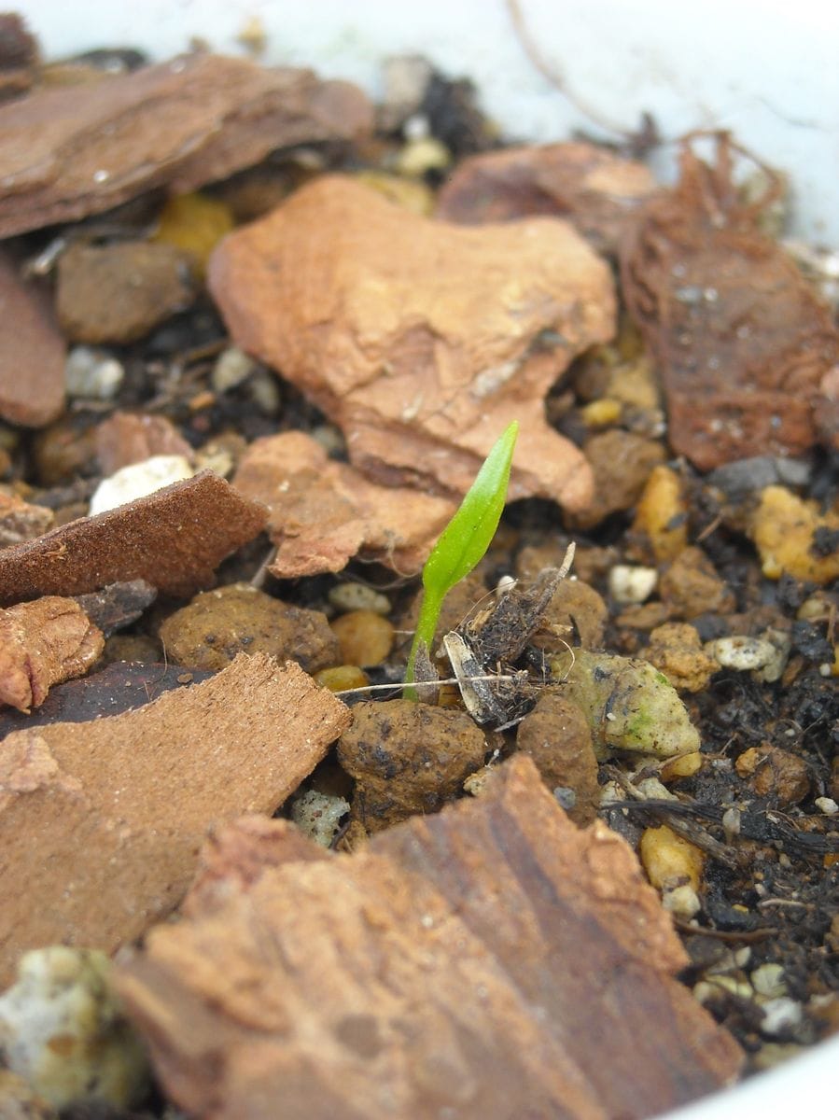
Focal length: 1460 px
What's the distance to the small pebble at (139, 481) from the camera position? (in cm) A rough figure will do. approx. 13 cm
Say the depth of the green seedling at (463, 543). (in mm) approx. 110 mm
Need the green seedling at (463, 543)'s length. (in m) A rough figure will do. approx. 0.02 m
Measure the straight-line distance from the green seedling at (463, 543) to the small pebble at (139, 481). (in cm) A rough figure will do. approx. 3 cm
